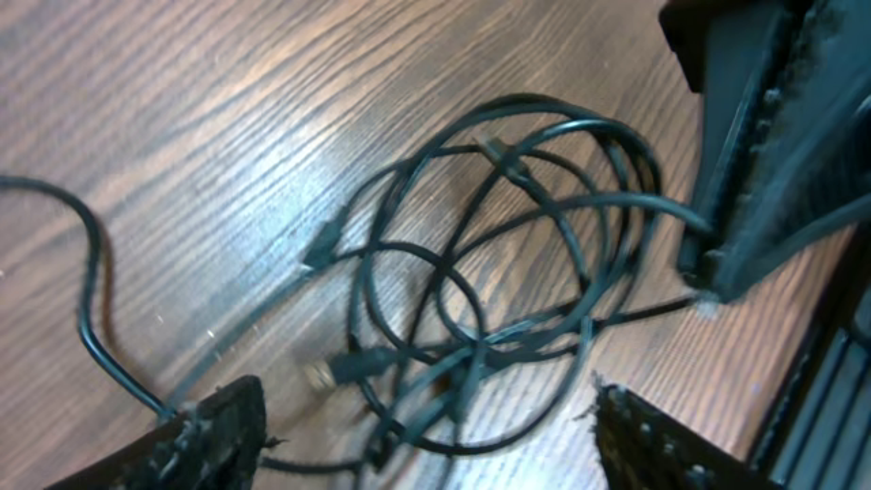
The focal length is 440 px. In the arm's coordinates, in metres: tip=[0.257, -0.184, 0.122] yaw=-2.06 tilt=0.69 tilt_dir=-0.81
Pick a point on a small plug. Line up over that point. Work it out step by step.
Small plug: at (351, 366)
Where the gripper would land: (367, 361)
Offset right in the image ≈ -0.008 m
Offset up in the image ≈ -0.003 m
Image right, in the arm's axes = (cos(yaw), sin(yaw)) = (cos(-2.06), sin(-2.06)) = (-0.470, -0.883)
Image up, in the arm's axes = (-sin(yaw), cos(yaw)) = (0.883, -0.470)
Move = offset right · image right + offset up · image up = -0.008 · (-0.470, -0.883) + (-0.003) · (0.883, -0.470) = (0.001, 0.008) m
Target = tip + move = (0.257, -0.184) + (0.001, 0.008) = (0.258, -0.176) m
Length of the move = √(0.001² + 0.008²) = 0.008 m
Lined up before the move (within 0.02 m)? 0.008 < 0.02, so yes
